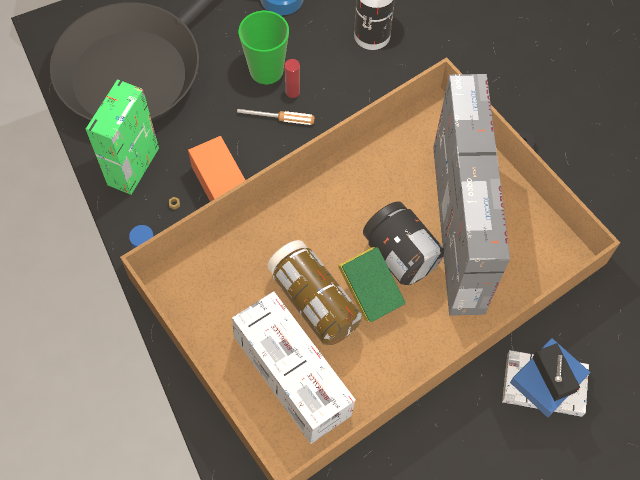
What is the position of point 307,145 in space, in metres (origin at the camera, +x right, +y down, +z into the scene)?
(-0.019, -0.143, 1.479)

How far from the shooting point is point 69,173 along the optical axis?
2.283 metres

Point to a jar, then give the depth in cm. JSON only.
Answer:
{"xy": [403, 243], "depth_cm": 140.1}

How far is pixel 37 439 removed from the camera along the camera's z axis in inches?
79.27

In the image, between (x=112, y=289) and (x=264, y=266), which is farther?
(x=112, y=289)

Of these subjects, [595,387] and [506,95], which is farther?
[506,95]

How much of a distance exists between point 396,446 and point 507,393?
0.173 meters

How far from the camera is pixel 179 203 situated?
4.965ft

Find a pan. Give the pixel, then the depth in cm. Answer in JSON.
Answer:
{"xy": [126, 55], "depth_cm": 163.3}

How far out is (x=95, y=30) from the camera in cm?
163.7

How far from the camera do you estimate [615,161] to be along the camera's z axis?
155.8 centimetres

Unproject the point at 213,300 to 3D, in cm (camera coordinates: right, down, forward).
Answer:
(-15.8, 9.0, 144.7)

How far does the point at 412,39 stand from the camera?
165.7 centimetres

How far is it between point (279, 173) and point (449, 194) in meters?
0.265

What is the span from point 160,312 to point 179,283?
10.4 centimetres

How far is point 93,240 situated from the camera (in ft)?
7.249

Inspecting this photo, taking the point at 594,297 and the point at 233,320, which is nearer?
the point at 233,320

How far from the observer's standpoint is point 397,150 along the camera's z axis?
5.118ft

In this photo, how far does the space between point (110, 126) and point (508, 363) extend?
0.658 meters
